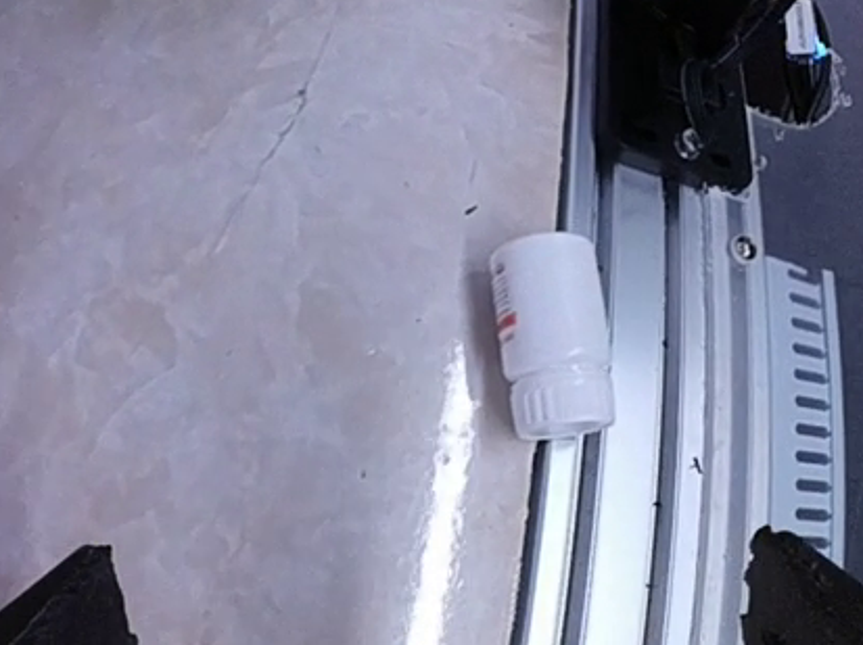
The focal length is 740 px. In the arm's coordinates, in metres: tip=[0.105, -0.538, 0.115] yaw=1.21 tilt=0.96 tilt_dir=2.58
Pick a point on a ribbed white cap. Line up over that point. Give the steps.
Ribbed white cap: at (565, 401)
Where the gripper would land: (329, 584)
Offset right in the image ~ 0.062 m
Offset up in the image ~ 0.050 m
Image right, in the arm's axes = (cos(yaw), sin(yaw)) = (cos(1.21), sin(1.21)) = (0.353, 0.936)
Image up, in the arm's axes = (-sin(yaw), cos(yaw)) = (-0.936, 0.353)
Move = offset right * image right + offset up * image up = 0.062 * (0.353, 0.936) + 0.050 * (-0.936, 0.353) = (-0.025, 0.076) m
New position = tip + move = (0.105, -0.538) + (-0.025, 0.076) = (0.080, -0.462) m
Distance to move = sqrt((-0.025)**2 + 0.076**2) = 0.080 m
Lined up before moving (within 0.02 m)? 0.080 >= 0.02, so no
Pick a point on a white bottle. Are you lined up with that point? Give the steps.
White bottle: at (546, 280)
Where the gripper would land: (329, 584)
Offset right in the image ~ 0.058 m
Offset up in the image ~ 0.086 m
Image right, in the arm's axes = (cos(yaw), sin(yaw)) = (cos(1.21), sin(1.21)) = (0.353, 0.936)
Image up, in the arm's axes = (-sin(yaw), cos(yaw)) = (-0.936, 0.353)
Move = offset right * image right + offset up * image up = 0.058 * (0.353, 0.936) + 0.086 * (-0.936, 0.353) = (-0.060, 0.085) m
New position = tip + move = (0.105, -0.538) + (-0.060, 0.085) = (0.045, -0.453) m
Distance to move = sqrt((-0.060)**2 + 0.085**2) = 0.104 m
Lined up (within 0.02 m)? 0.104 >= 0.02, so no
